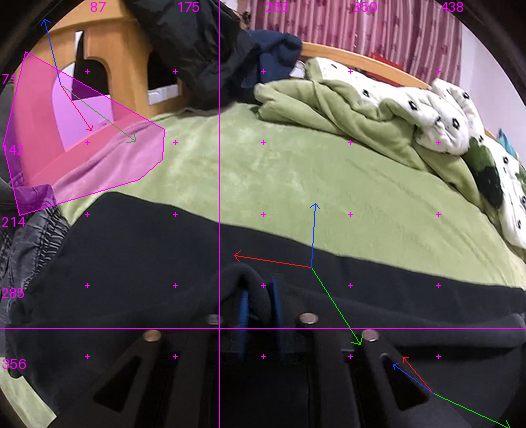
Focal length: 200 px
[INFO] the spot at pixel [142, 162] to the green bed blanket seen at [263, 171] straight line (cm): 19.8
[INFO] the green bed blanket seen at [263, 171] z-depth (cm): 27.5
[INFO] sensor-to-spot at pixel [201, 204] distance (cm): 21.6
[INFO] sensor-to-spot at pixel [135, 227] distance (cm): 16.5
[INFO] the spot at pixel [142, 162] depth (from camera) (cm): 27.6
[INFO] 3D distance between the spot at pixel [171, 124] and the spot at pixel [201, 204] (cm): 32.2
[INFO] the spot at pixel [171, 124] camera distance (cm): 40.3
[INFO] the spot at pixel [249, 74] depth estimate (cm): 49.0
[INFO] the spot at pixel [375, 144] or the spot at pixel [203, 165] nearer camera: spot at pixel [203, 165]
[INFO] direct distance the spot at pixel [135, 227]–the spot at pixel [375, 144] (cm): 46.9
